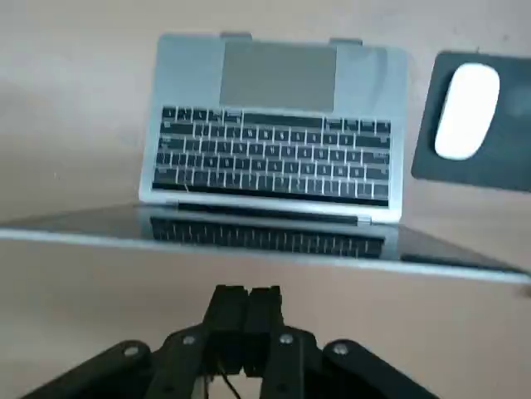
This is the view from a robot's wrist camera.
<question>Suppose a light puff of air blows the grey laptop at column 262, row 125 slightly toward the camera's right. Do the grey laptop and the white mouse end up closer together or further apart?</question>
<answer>closer together</answer>
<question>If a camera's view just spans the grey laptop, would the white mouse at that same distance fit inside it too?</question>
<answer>yes</answer>
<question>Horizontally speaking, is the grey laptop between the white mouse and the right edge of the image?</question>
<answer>no</answer>
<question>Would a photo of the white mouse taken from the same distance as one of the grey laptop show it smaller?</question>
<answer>yes</answer>
